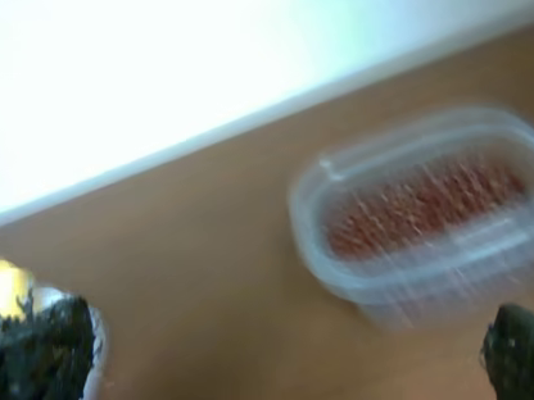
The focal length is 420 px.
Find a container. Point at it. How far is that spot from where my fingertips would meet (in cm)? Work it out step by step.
Where the fingertips would meet: pixel (294, 321), depth ≈ 9.5 cm
Container: pixel (476, 260), depth ≈ 21.1 cm
Forward = object depth − fingertip depth = 21.1 − 9.5 = 11.6 cm
Right of the fingertips ≈ 9.2 cm
Down from the fingertips ≈ 1.2 cm
Straight-line distance = √(forward² + right² + down²) = √(11.6² + 9.2² + 1.2²) = 14.9 cm
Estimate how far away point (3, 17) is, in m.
0.494
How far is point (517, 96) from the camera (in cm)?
41.1
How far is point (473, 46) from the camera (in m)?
0.524
